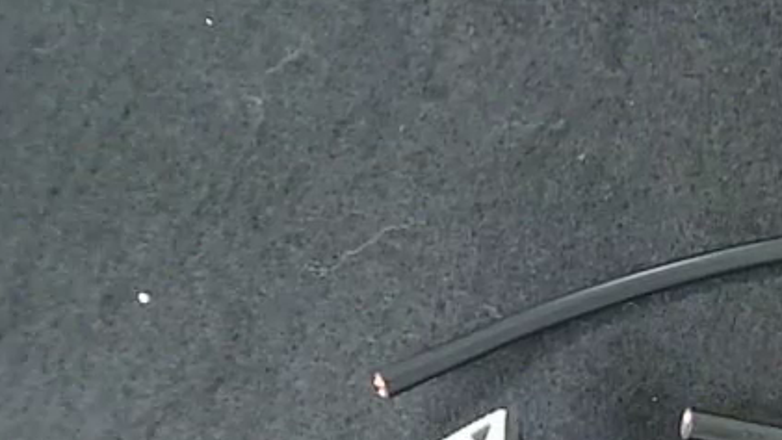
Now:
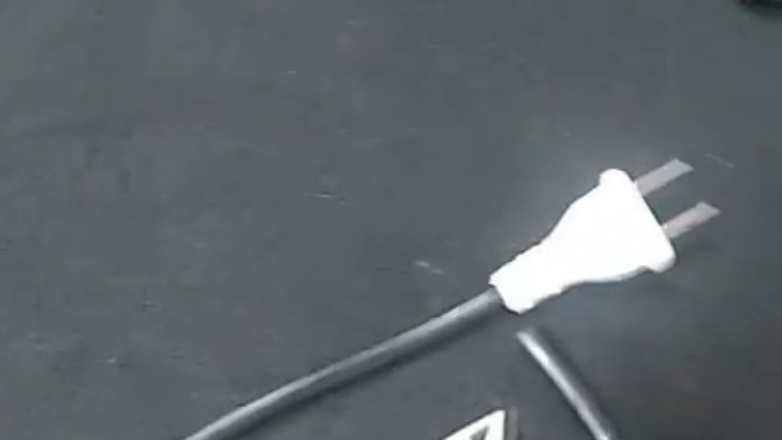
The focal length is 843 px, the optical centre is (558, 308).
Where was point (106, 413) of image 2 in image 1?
[563, 216]
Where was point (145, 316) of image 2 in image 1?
[622, 120]
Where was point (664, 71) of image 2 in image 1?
out of view
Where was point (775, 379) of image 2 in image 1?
out of view
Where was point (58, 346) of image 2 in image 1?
[526, 129]
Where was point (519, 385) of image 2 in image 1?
out of view
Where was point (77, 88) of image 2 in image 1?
out of view
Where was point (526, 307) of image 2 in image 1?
out of view
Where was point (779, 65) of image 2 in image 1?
out of view
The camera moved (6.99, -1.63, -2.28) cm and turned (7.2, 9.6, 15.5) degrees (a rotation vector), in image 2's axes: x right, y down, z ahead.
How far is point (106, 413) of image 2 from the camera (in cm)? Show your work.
Same point in image 1: (563, 216)
Lens distortion: small
Corrected for the turn = (563, 216) rotated by (-7.2, -9.6, -15.5) degrees = (412, 342)
Disparity in x = 412 − 106 = 306 px
Pixels from centre = 412 − 558 = -146 px
Depth = (focal length × move right − pixels from centre × move ahead) / disparity = (843 × 6.99 − (-146) × (-2.28)) / 306 = (5892.57 − 332.88) / 306 = 5559.69 / 306 = 18.2 cm
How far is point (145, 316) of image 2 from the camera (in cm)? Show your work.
Same point in image 1: (622, 120)
Lens distortion: small
Corrected for the turn = (622, 120) rotated by (-7.2, -9.6, -15.5) degrees = (444, 236)
Disparity in x = 444 − 145 = 299 px
Pixels from centre = 444 − 558 = -114 px
Depth = (focal length × move right − pixels from centre × move ahead) / disparity = (843 × 6.99 − (-114) × (-2.28)) / 299 = (5892.57 − 259.92) / 299 = 5632.65 / 299 = 18.8 cm
